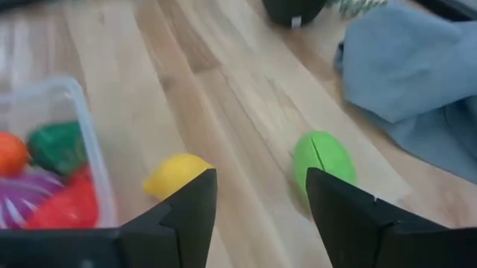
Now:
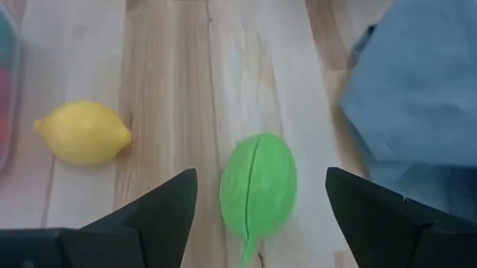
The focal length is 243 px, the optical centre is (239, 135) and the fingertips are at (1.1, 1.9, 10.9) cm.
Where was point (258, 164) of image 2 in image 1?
[322, 155]
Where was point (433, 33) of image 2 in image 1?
[385, 35]
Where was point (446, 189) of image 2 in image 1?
[449, 130]
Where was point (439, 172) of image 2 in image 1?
[436, 118]
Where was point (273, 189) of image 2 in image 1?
[338, 168]
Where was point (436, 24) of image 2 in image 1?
[384, 29]
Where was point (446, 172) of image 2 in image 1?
[440, 116]
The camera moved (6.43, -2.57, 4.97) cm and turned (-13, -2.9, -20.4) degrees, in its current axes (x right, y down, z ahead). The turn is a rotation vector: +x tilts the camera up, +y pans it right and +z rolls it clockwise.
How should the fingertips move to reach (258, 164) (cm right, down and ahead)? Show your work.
Same point in image 1: (322, 155)
Lens distortion: small
Corrected for the turn = (322, 155) rotated by (13, 2.9, 20.4) degrees = (333, 131)
Parallax in x = 333 - 258 = 75 px
Pixels from centre = 333 - 239 = 94 px
Depth = (focal length × move right - pixels from centre × move ahead) / parallax = (243 × 6.43 - 94 × 4.97) / 75 = (1562.49 - 467.18) / 75 = 1095.31 / 75 = 14.6 cm
Right of the camera = (x - centre x) × depth / focal length = (258 - 239) × 14.6 / 243 = 1.1 cm
Down from the camera = (y - centre y) × depth / focal length = (164 - 135) × 14.6 / 243 = 1.7 cm
Offset = (right, down, depth) - fingertips = (1.1, 1.7, 14.6) - (1.1, 1.9, 10.9) = (0.0, -0.2, 3.7) cm
If I closed now, would that point be between the fingertips? no
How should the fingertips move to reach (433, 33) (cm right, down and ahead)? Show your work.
Same point in image 1: (385, 35)
Lens distortion: small, but there's too little parallax to triangulate reliably
Depth by eye ≈ 18.1 cm
Right of the camera ≈ 14.7 cm
Down from the camera ≈ -7.8 cm
Offset = (right, down, depth) - fingertips = (14.7, -7.8, 18.1) - (1.1, 1.9, 10.9) = (13.6, -9.7, 7.2) cm
If I closed now, would that point be between the fingertips? no
